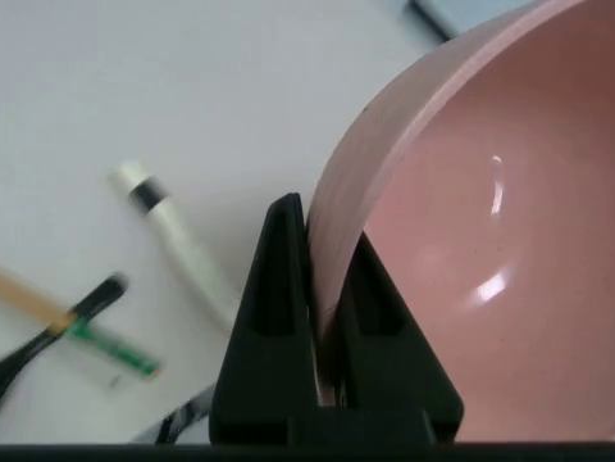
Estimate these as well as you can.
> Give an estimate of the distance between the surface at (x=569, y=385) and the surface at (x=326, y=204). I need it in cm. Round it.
12
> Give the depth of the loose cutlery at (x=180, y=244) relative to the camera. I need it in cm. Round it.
37
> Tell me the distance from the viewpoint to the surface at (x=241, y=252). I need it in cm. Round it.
41
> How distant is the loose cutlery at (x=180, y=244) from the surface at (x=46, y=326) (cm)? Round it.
12
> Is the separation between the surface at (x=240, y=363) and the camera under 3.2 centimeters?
no
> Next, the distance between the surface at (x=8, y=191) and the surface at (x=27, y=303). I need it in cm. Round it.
11
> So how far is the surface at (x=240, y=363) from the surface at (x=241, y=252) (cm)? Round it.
34
